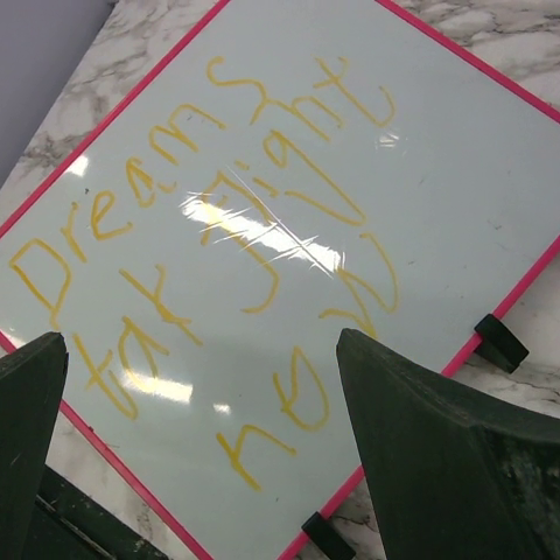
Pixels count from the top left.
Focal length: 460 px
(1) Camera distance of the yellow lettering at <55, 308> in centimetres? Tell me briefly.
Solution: Estimated at 29.9 cm.
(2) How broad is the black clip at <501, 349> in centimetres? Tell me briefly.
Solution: 3.1 cm, roughly.
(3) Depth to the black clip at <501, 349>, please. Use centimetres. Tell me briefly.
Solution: Its depth is about 26.0 cm.
